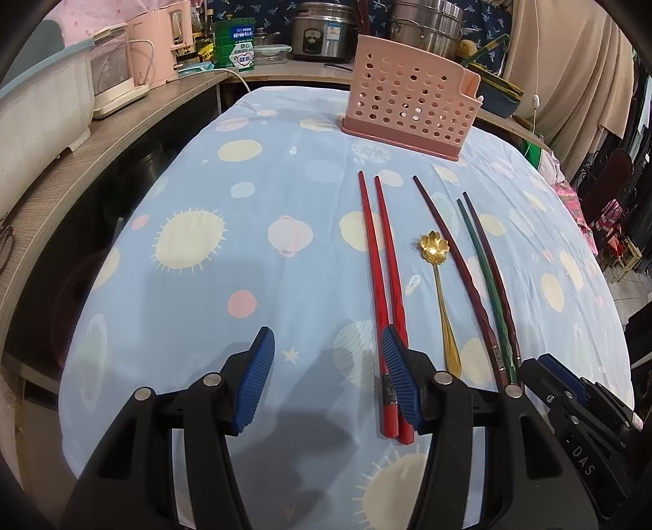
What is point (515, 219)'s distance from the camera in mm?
251

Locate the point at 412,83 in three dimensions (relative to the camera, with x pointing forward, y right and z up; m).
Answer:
(0.240, 0.108, 0.227)

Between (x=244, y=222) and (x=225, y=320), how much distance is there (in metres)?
0.084

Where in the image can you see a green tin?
(234, 44)

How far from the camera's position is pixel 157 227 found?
0.181m

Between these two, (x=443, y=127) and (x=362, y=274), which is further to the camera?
(x=443, y=127)

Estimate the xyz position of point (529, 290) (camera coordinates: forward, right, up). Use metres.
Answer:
(0.186, 0.199, -0.025)

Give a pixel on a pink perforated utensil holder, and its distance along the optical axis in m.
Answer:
[407, 108], 0.270 m

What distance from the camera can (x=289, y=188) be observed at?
224mm

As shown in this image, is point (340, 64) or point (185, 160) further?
point (340, 64)

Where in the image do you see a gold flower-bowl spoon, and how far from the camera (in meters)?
[441, 301], 0.170 meters

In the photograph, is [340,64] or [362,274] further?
[340,64]

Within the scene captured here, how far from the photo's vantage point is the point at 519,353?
14.3 centimetres

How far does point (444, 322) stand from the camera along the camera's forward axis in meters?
0.160

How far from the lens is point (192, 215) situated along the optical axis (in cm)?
19.2

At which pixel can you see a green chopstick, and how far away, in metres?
(487, 281), 0.185 metres

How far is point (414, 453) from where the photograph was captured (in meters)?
0.106

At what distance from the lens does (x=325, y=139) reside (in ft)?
0.950

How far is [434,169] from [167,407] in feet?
1.108

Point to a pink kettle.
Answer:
[159,44]

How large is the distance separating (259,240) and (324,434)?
14.0cm

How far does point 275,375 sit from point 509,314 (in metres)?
0.184
